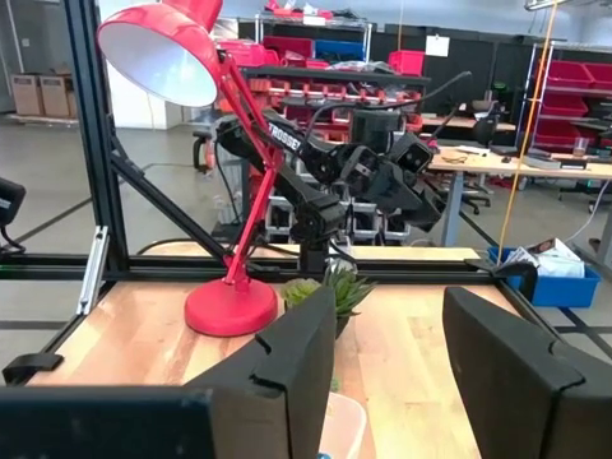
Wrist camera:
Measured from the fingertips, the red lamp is 0.41 m away.
